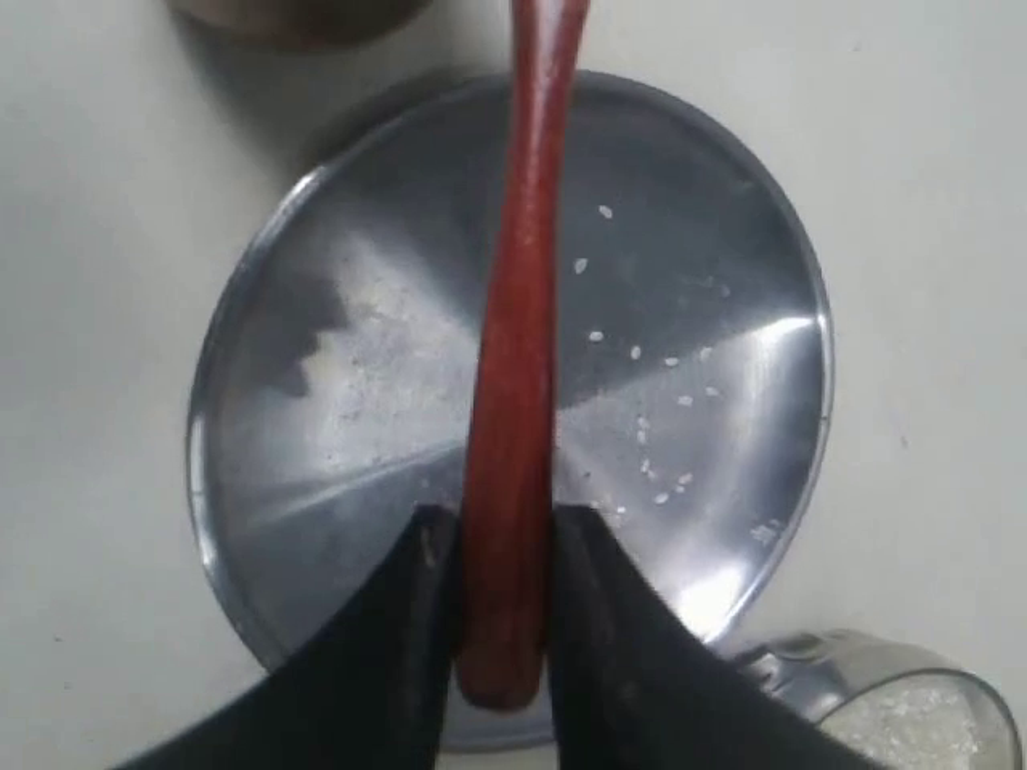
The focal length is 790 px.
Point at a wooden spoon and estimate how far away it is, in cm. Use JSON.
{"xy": [507, 485], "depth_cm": 10.7}
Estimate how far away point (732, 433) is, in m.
0.27
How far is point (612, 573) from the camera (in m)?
0.09
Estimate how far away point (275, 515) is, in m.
0.21
